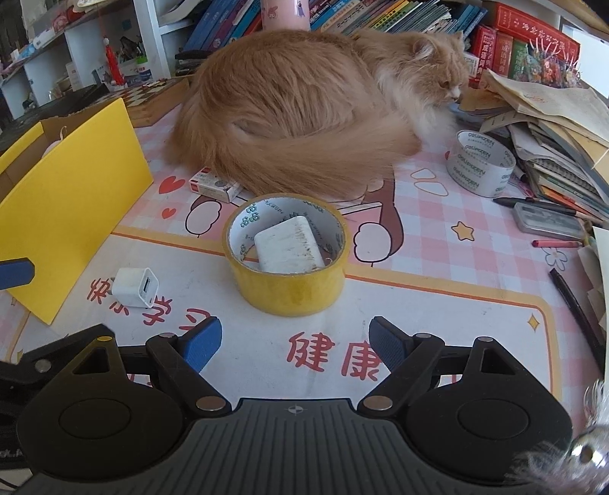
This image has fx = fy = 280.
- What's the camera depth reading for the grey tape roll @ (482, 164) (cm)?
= 24.1
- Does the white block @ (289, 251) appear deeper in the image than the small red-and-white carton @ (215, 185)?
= nope
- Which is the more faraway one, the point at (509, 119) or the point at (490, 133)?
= point at (490, 133)
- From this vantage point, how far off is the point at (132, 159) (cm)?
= 26.5
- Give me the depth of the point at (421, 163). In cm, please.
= 30.4
